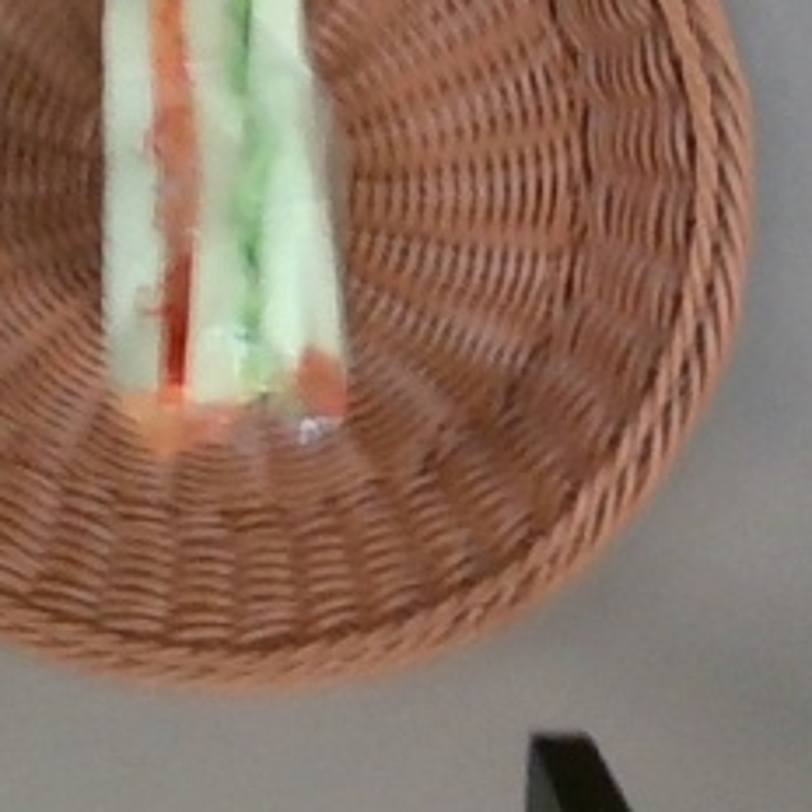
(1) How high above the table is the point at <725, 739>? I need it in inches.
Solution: 0.0
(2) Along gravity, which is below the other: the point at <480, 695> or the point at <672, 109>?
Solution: point at <480, 695>
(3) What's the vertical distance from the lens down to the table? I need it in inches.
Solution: 15.6
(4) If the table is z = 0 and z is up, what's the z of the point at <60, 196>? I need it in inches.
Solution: 0.7
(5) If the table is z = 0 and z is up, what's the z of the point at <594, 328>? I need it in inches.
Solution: 1.1
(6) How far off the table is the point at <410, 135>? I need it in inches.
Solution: 0.8
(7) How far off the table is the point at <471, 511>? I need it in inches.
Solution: 1.4
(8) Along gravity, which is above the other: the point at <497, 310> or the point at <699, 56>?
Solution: point at <699, 56>
